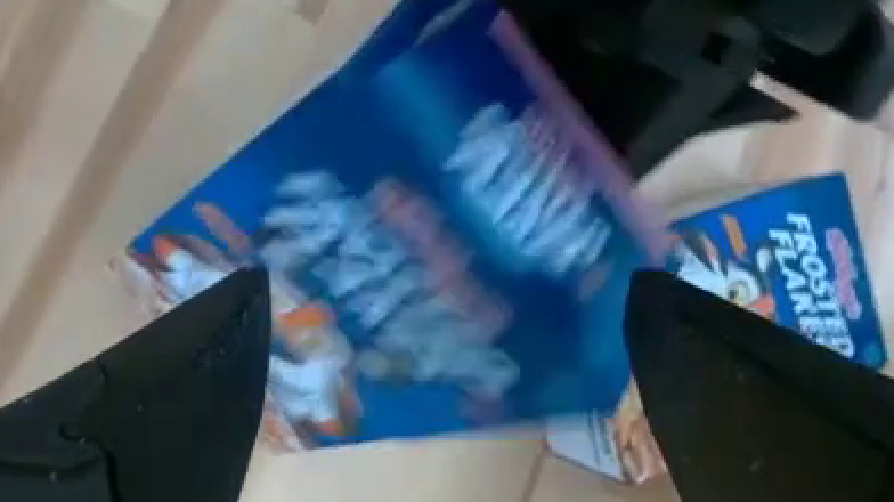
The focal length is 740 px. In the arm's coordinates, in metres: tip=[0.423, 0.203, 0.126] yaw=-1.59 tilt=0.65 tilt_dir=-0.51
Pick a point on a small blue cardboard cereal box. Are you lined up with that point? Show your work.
Small blue cardboard cereal box: pixel (498, 197)
Spot straight below the gripper: (275, 314)
Offset right in the picture ≈ 0.007 m
Offset up in the picture ≈ 0.015 m
Picture right, in the arm's axes = (cos(yaw), sin(yaw)) = (cos(-1.59), sin(-1.59)) = (-0.019, -1.000)
Picture up, in the arm's axes = (-sin(yaw), cos(yaw)) = (1.000, -0.019)
Move = offset right · picture right + offset up · picture up = 0.007 · (-0.019, -1.000) + 0.015 · (1.000, -0.019) = (0.015, -0.007) m
New position = tip + move = (0.423, 0.203) + (0.015, -0.007) = (0.438, 0.196) m
Distance to move = √(0.015² + (-0.007)²) = 0.017 m
Lined up (within 0.02 m)? 0.017 < 0.02, so yes
